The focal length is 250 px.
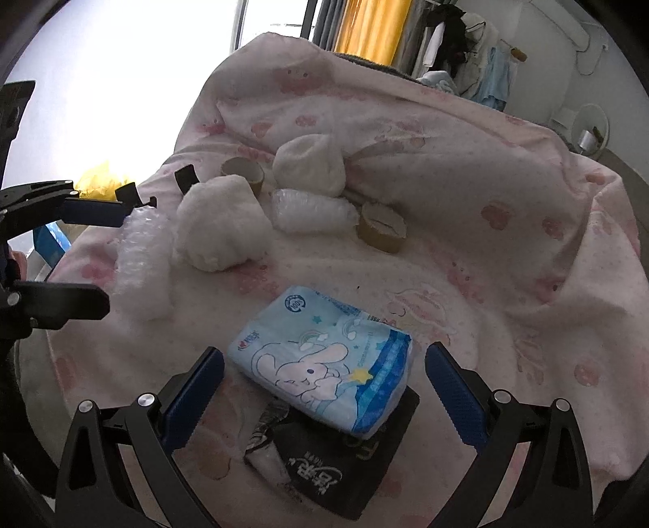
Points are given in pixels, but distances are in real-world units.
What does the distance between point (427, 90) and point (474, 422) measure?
288mm

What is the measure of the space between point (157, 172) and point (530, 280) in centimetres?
42.5

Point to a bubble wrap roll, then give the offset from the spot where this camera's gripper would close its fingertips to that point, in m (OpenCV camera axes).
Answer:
(142, 264), offset (-0.090, -0.041, -0.031)

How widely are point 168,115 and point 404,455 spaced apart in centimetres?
184.2

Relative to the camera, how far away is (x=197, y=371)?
0.085 meters

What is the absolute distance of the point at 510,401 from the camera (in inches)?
2.26

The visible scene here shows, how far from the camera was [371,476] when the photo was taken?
0.244 feet

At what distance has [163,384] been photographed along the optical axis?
3.69 inches

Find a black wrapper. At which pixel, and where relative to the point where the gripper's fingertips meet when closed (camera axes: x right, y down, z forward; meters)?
(337, 463), offset (0.004, 0.036, -0.053)

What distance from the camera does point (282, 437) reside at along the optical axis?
83mm

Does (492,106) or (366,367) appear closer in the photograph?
(366,367)

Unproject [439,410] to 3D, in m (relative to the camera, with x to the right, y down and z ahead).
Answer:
(0.065, 0.076, 0.114)

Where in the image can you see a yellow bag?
(97, 179)

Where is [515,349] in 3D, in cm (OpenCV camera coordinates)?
(16.4, 6.5, 16.0)

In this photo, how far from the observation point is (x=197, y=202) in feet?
0.424

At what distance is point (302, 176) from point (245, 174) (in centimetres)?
5.6

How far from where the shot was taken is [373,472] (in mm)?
76

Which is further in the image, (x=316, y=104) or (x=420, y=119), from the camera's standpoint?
(x=316, y=104)

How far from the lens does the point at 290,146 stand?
0.665 ft

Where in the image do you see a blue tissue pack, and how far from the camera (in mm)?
[325, 362], 102 mm

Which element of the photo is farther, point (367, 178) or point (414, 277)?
point (367, 178)
